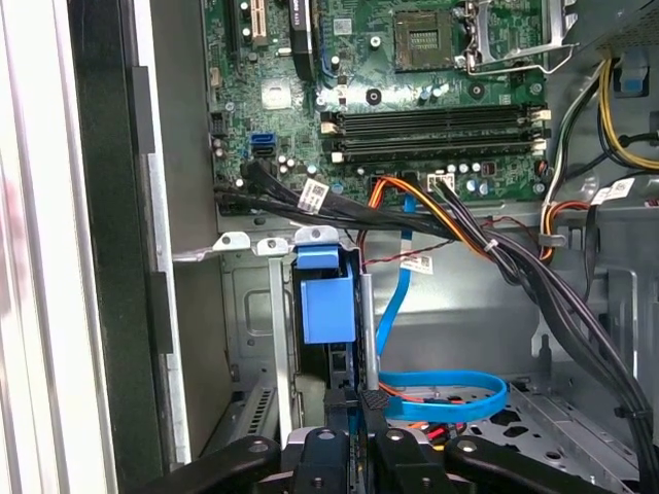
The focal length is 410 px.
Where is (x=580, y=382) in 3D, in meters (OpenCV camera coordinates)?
(0.174, 0.090, 0.278)

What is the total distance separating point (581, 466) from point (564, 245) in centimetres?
13.4

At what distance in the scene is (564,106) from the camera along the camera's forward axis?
1.001 ft

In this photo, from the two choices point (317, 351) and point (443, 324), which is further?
point (443, 324)

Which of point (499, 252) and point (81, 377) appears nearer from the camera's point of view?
point (499, 252)

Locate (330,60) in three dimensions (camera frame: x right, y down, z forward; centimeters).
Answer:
(0.2, -13.9, 29.6)

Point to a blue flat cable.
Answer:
(453,412)

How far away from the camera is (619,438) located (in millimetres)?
241

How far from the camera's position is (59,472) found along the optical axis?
340mm

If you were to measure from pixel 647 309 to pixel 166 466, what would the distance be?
0.24 metres

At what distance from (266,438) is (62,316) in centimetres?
29.6

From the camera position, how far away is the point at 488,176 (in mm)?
300

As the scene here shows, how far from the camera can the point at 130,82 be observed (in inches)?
5.81

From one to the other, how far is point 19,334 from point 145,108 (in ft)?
0.94

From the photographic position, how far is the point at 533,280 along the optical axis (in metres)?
0.24

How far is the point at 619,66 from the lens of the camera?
300 millimetres

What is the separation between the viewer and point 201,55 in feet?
0.95

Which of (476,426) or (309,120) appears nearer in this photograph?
(476,426)
